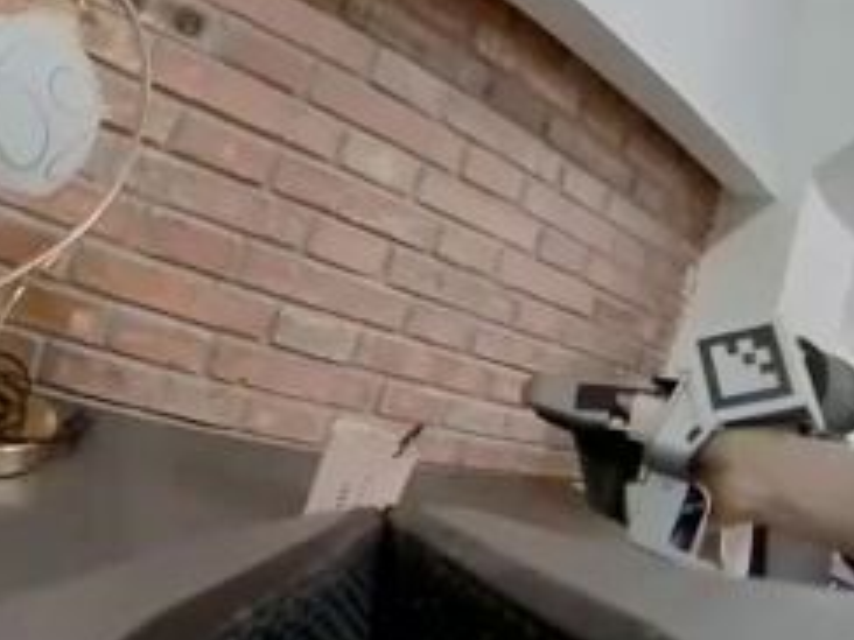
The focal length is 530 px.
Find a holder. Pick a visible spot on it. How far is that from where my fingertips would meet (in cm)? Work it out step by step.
Where the fingertips would meet: pixel (406, 499), depth ≈ 11.0 cm
Holder: pixel (365, 466), depth ≈ 46.7 cm
Forward = object depth - fingertip depth = 46.7 - 11.0 = 35.7 cm
Right of the fingertips ≈ -1.2 cm
Down from the fingertips ≈ 14.1 cm
Total distance = sqrt(forward^2 + right^2 + down^2) = sqrt(35.7^2 + (-1.2)^2 + 14.1^2) = 38.4 cm
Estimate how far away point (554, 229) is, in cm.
82.5
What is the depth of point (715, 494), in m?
0.268
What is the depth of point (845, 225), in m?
0.985
